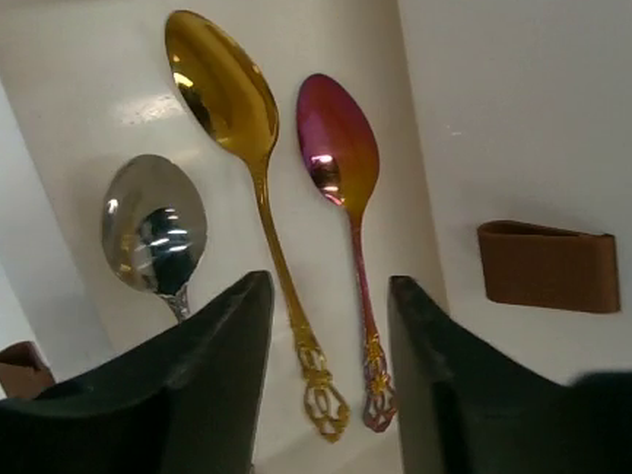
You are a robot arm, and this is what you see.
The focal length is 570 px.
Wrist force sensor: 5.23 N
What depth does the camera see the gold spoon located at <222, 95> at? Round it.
21 cm

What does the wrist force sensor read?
5.23 N

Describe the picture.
A dark two-fingered gripper is over a white tray-like surface holding a gold spoon, a pinkish-purple spoon and a silver spoon, with brown strap-like pieces at the sides.

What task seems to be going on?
The gripper seems to be picking up or placing spoons in a white tray.

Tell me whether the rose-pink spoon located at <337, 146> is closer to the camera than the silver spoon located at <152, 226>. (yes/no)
no

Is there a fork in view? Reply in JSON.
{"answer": "no"}

